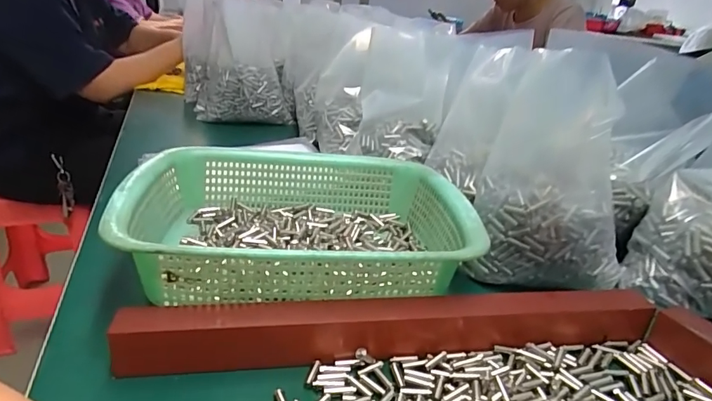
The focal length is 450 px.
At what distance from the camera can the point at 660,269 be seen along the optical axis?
0.399 metres

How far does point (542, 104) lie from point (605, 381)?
22.6 centimetres

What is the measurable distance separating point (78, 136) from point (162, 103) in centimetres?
23.9

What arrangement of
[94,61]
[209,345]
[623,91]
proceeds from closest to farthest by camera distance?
[209,345] < [623,91] < [94,61]

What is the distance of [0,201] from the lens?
1160mm

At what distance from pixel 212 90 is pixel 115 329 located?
0.648 meters

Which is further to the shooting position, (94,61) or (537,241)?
(94,61)

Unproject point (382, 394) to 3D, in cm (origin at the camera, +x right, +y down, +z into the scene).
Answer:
(1.8, 12.8, 29.5)

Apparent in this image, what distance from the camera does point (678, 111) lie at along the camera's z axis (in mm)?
490

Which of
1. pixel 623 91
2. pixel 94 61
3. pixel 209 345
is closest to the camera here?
pixel 209 345

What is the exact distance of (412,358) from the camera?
329 mm

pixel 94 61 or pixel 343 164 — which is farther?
pixel 94 61

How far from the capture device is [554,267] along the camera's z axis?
1.309 ft

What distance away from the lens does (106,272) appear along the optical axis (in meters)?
0.369

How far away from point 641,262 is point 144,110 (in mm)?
953

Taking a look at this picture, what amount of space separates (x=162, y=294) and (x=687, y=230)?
1.408ft

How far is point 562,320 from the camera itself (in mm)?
350

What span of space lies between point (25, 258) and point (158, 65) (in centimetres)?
91.2

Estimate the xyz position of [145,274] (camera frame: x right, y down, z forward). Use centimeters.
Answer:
(-15.0, 5.2, 31.9)

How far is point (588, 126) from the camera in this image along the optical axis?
394mm

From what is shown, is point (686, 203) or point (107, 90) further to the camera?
point (107, 90)

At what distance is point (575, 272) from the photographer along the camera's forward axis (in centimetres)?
40.3

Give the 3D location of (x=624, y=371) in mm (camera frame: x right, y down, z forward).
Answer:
(198, 126, 331)
